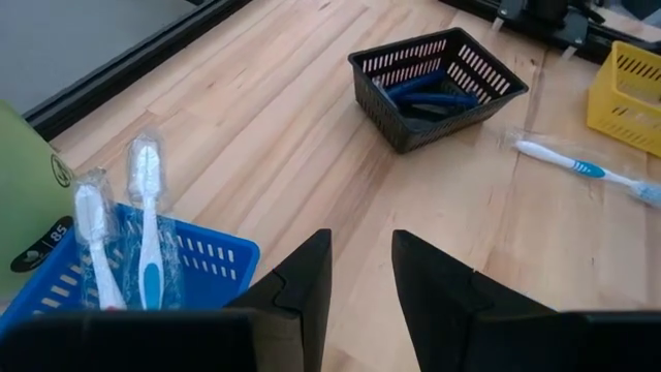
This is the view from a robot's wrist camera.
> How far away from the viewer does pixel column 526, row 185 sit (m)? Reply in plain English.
That's 0.335 meters.
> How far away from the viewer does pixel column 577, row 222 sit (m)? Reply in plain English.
That's 0.318 meters.
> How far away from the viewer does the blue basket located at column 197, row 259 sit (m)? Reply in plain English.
That's 0.229 meters.
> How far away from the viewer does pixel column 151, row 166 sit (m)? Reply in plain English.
That's 0.202 meters.
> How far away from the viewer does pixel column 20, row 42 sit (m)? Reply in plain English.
That's 1.489 meters.
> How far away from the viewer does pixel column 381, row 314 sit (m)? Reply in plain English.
That's 0.249 meters.
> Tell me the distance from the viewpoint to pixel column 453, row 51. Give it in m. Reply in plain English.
0.390 meters or so.
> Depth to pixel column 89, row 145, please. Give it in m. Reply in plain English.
That's 0.295 meters.
